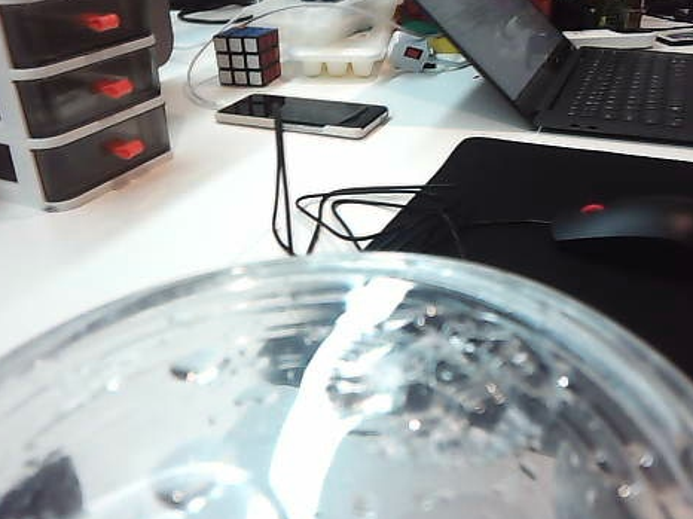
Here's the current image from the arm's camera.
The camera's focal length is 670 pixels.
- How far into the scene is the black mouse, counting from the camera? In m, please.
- Roughly 0.392 m.
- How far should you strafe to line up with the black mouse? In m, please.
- Right 0.178 m.
